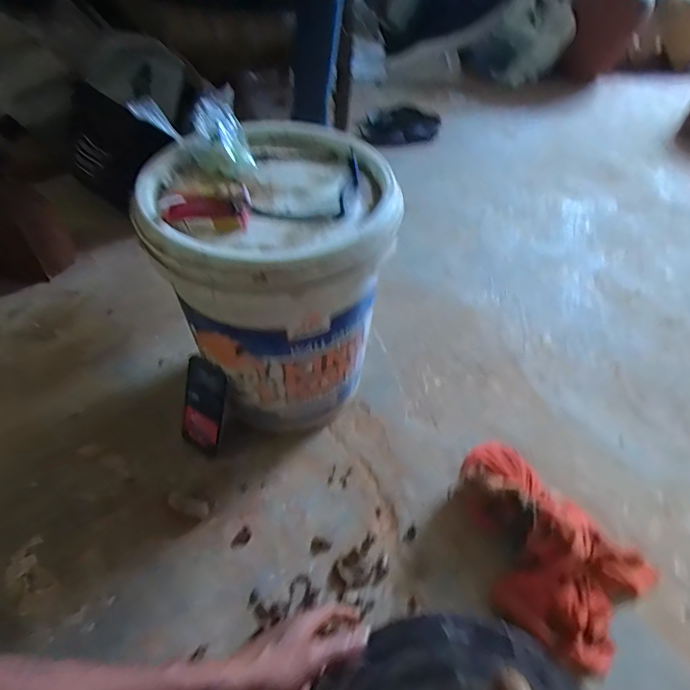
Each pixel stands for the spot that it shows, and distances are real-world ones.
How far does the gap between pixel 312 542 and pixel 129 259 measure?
0.673 m

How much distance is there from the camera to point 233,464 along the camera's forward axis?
2.235 ft

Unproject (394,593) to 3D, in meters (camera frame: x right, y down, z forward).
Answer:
(0.066, 0.331, 0.579)

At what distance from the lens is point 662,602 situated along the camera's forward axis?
58.4 cm

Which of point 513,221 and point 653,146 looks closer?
point 513,221

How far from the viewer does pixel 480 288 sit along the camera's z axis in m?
0.970

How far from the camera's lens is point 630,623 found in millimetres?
549

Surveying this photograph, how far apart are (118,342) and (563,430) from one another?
835 millimetres

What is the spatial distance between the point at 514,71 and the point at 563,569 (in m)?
1.833

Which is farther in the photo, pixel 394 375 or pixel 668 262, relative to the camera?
pixel 668 262

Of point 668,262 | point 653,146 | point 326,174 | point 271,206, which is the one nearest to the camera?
point 271,206

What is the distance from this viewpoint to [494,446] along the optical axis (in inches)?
25.31

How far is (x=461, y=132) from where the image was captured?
1389mm

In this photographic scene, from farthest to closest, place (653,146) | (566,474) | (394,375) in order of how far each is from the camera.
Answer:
(653,146), (394,375), (566,474)

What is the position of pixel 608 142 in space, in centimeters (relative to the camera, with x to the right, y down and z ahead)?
(88.4, -68.1, 145.9)

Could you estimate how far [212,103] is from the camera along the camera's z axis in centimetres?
54.2

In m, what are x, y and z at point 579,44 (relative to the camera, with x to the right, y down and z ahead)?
(0.912, -1.168, 1.691)

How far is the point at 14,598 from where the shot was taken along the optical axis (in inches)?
21.76

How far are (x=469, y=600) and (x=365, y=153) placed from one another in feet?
1.980

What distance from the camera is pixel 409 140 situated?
134.8cm

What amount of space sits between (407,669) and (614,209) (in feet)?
3.931

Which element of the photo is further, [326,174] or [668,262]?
[668,262]

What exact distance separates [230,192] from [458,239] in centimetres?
72.4
